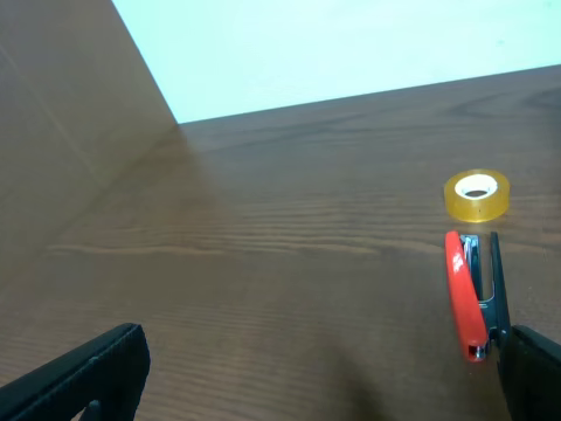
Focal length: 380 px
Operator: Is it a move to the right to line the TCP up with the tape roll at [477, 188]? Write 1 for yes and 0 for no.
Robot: 1
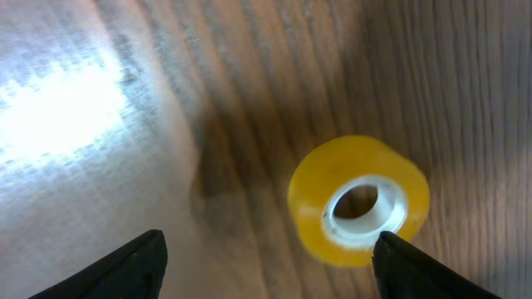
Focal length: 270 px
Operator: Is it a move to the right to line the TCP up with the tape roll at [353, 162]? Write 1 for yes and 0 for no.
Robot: 1
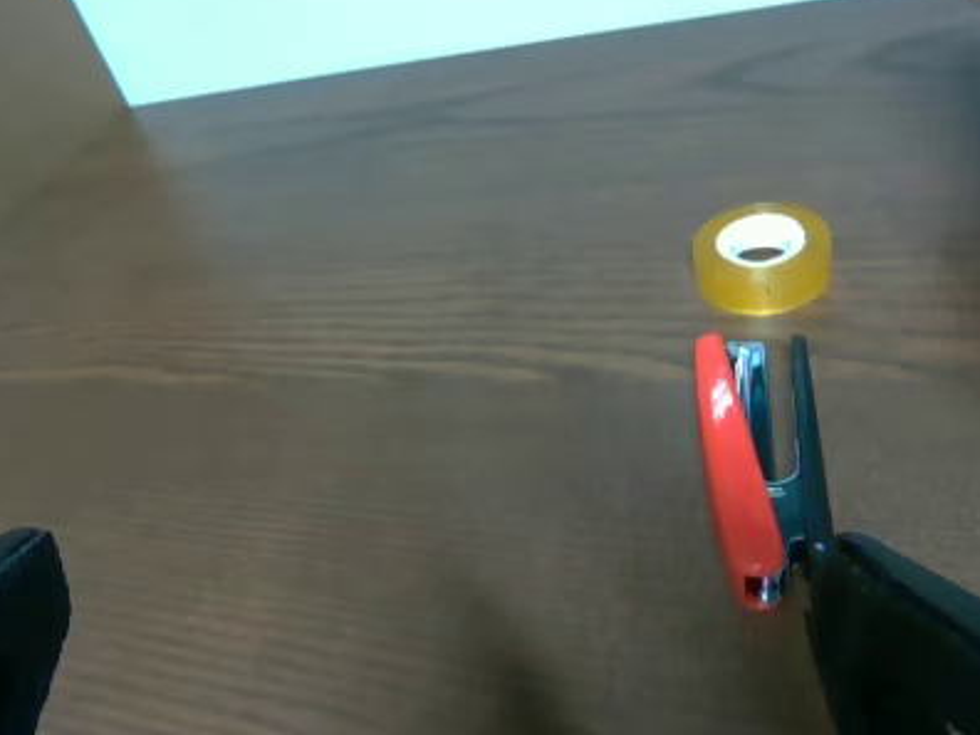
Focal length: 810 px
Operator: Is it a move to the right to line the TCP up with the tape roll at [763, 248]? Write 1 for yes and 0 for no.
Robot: 1
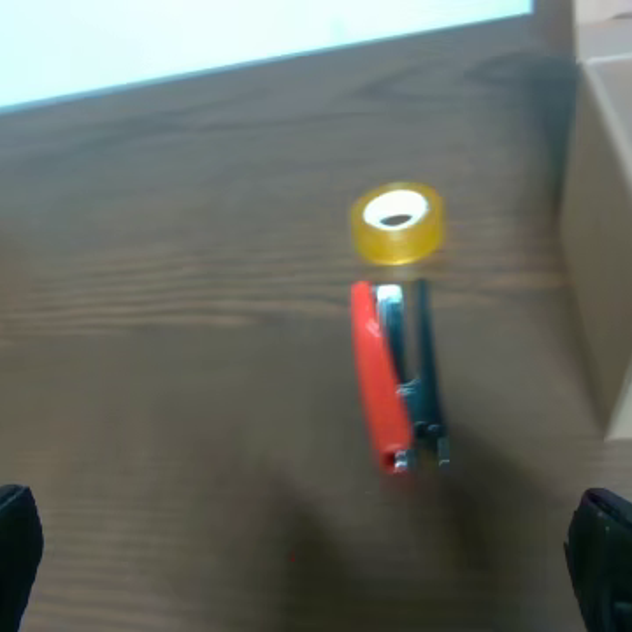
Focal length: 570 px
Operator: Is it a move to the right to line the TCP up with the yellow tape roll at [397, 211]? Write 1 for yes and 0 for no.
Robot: 1
